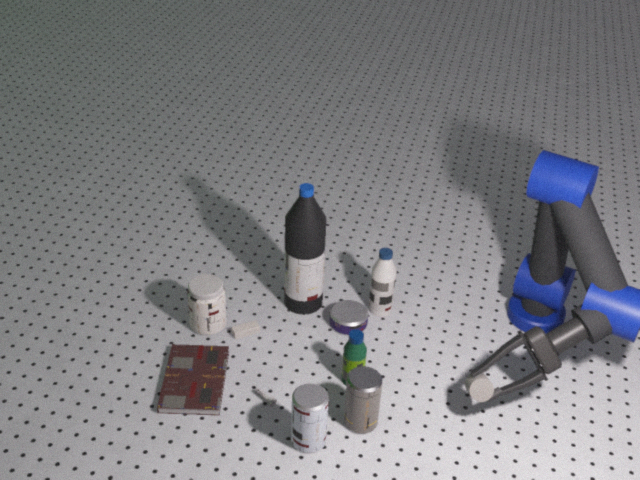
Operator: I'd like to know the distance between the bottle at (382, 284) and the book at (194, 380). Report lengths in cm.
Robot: 45 cm
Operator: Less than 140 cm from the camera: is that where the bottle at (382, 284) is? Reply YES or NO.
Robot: NO
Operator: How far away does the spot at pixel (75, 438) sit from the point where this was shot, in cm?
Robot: 148 cm
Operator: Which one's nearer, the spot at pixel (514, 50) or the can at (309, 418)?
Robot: the can at (309, 418)
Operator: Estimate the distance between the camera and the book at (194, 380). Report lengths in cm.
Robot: 159 cm
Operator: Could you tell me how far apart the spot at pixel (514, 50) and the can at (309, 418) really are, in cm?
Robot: 207 cm
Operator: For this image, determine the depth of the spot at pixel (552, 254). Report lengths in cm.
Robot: 161 cm
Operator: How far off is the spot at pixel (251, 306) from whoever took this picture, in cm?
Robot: 179 cm
